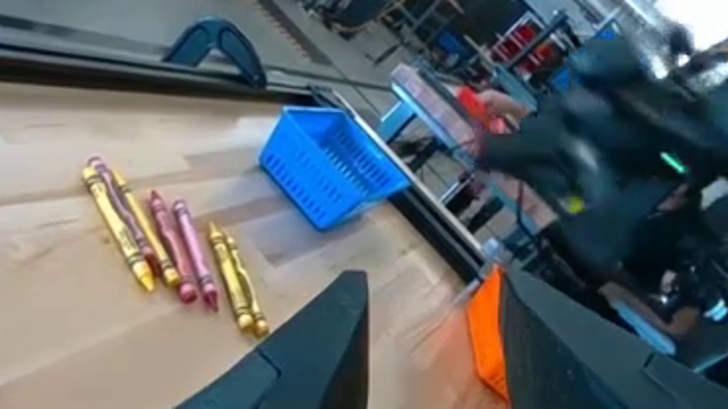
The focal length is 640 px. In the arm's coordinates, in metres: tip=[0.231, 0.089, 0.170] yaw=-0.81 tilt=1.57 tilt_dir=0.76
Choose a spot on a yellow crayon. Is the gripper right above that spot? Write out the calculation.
Yellow crayon: pixel (93, 179)
Going straight down, the gripper lands: below the picture
Gap right in the picture ≈ -0.096 m
Gap up in the picture ≈ 0.261 m
Picture right, in the arm's axes = (cos(yaw), sin(yaw)) = (cos(-0.81), sin(-0.81)) = (0.689, -0.724)
Picture up, in the arm's axes = (-sin(yaw), cos(yaw)) = (0.724, 0.689)
Move = gap right · picture right + gap up · picture up = -0.096 · (0.689, -0.724) + 0.261 · (0.724, 0.689) = (0.123, 0.249) m
Goal = tip + move = (0.231, 0.089) + (0.123, 0.249) = (0.354, 0.338) m
Distance to move = √(0.123² + 0.249²) = 0.278 m
Lined up (within 0.02 m)? 0.278 ≥ 0.02, so no
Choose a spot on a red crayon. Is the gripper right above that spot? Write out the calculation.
Red crayon: pixel (168, 231)
Going straight down, the gripper lands: below the picture
Gap right in the picture ≈ -0.043 m
Gap up in the picture ≈ 0.266 m
Picture right, in the arm's axes = (cos(yaw), sin(yaw)) = (cos(-0.81), sin(-0.81)) = (0.689, -0.724)
Picture up, in the arm's axes = (-sin(yaw), cos(yaw)) = (0.724, 0.689)
Move = gap right · picture right + gap up · picture up = -0.043 · (0.689, -0.724) + 0.266 · (0.724, 0.689) = (0.163, 0.214) m
Goal = tip + move = (0.231, 0.089) + (0.163, 0.214) = (0.394, 0.303) m
Distance to move = √(0.163² + 0.214²) = 0.269 m
Lined up (within 0.02 m)? 0.269 ≥ 0.02, so no
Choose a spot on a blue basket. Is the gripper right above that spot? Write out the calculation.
Blue basket: pixel (325, 162)
Going straight down, the gripper lands: below the picture
Gap right in the picture ≈ 0.023 m
Gap up in the picture ≈ 0.426 m
Picture right, in the arm's axes = (cos(yaw), sin(yaw)) = (cos(-0.81), sin(-0.81)) = (0.689, -0.724)
Picture up, in the arm's axes = (-sin(yaw), cos(yaw)) = (0.724, 0.689)
Move = gap right · picture right + gap up · picture up = 0.023 · (0.689, -0.724) + 0.426 · (0.724, 0.689) = (0.324, 0.277) m
Goal = tip + move = (0.231, 0.089) + (0.324, 0.277) = (0.555, 0.366) m
Distance to move = √(0.324² + 0.277²) = 0.426 m
Lined up (within 0.02 m)? 0.426 ≥ 0.02, so no
